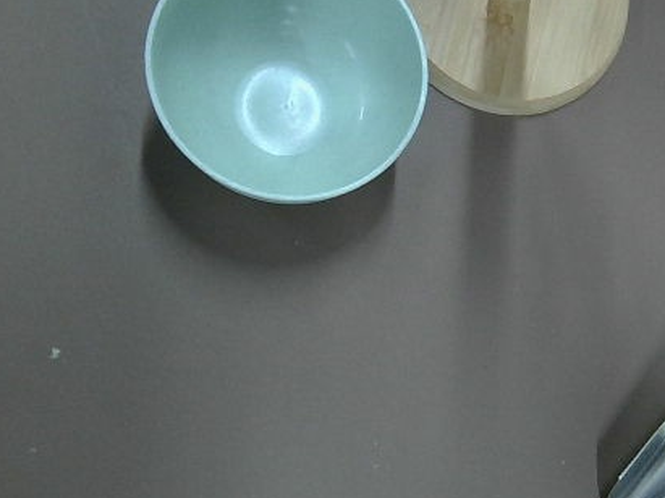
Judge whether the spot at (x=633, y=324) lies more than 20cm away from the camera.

Yep.

